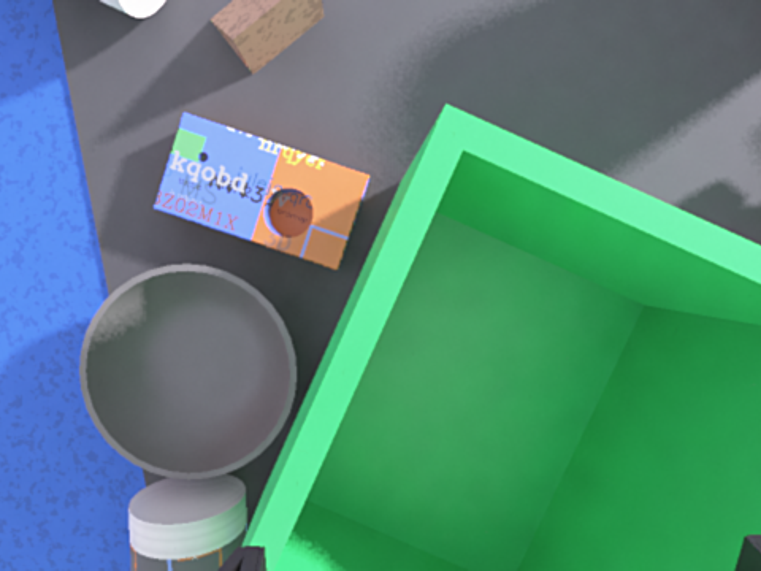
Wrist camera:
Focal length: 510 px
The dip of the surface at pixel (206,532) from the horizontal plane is 35°.
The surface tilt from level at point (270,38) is 90°.
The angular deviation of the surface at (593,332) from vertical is 90°.
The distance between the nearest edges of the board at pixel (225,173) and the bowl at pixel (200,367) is 1.9 cm.
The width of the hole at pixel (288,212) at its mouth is 2.3 cm.
